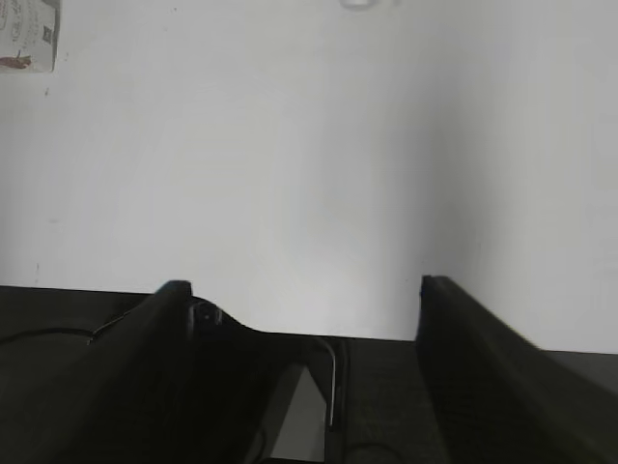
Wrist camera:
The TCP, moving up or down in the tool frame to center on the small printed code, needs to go 0.05 m up.
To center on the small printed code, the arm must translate left.
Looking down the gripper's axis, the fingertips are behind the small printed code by 0.30 m.
